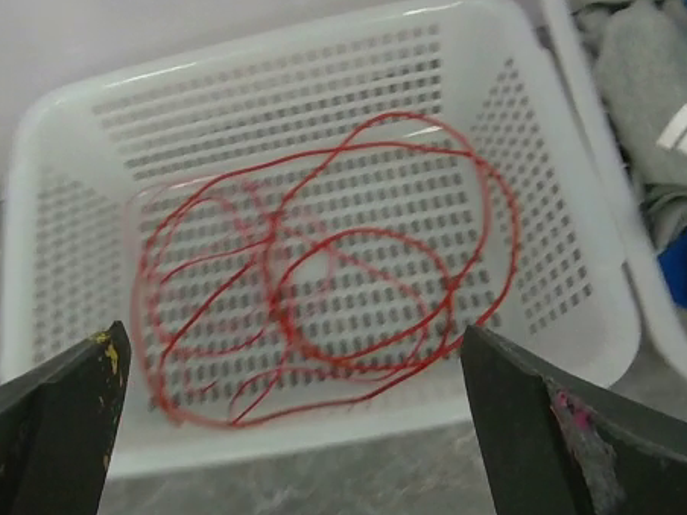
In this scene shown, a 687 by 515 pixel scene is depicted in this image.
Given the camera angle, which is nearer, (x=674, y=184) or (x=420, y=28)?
(x=674, y=184)

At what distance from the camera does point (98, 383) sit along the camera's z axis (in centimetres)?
12.4

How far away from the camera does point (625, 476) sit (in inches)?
3.11

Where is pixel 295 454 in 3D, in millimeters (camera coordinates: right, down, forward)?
(-32, 133, 397)

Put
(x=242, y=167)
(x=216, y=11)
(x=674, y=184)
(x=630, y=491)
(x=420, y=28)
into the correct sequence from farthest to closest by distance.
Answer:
1. (x=242, y=167)
2. (x=216, y=11)
3. (x=420, y=28)
4. (x=674, y=184)
5. (x=630, y=491)

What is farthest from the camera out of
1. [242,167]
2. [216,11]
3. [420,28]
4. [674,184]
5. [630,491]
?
[242,167]

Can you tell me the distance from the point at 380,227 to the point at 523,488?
338mm

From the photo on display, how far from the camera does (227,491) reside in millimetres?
393

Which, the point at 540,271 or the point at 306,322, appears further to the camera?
the point at 306,322

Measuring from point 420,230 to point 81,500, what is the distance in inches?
13.78

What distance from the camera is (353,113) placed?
45.8 centimetres

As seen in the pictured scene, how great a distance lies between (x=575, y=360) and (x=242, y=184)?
0.919 feet

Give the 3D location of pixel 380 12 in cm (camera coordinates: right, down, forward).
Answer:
(2.4, -16.2, 39.6)

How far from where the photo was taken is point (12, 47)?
0.408m

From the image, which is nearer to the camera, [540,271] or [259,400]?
[540,271]

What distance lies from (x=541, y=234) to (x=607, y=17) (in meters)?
0.178

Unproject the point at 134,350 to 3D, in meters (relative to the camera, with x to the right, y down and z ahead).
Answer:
(-0.155, 0.069, 0.432)

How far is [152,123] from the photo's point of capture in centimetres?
43.4

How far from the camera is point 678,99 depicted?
36.8 centimetres

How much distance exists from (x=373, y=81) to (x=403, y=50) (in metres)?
0.030

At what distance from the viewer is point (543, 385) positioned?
106mm

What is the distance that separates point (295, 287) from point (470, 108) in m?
0.183

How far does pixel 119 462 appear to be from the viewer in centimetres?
30.4
